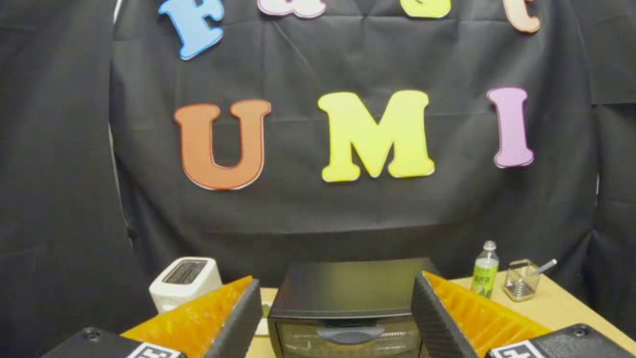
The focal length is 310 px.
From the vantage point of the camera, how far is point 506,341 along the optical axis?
77 mm

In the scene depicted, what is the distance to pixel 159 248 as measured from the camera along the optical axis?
1.011 metres

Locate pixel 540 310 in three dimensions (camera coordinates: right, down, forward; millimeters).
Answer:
(562, 410, 566)

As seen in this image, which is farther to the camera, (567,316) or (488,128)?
(488,128)

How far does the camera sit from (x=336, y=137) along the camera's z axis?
96.5 cm

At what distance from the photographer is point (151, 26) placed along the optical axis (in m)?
0.954

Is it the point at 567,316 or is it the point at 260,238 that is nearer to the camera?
the point at 567,316

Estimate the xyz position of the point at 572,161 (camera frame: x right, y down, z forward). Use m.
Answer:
(1.008, -0.057, 0.909)

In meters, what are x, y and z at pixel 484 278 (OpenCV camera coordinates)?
(0.419, 0.301, 0.666)

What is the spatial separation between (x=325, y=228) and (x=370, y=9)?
0.887 m

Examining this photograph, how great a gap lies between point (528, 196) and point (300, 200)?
83.5cm

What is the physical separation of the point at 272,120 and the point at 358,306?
0.698 m

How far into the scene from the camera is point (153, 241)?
1.010 m

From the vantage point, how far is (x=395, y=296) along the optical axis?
52.9cm

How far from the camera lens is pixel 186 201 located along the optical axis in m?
0.985

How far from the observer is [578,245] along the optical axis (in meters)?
0.938

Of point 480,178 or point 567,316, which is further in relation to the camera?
point 480,178

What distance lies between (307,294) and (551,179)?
1.019 meters

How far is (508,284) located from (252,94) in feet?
3.423

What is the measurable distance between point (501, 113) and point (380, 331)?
911 mm

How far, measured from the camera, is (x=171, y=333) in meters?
0.092
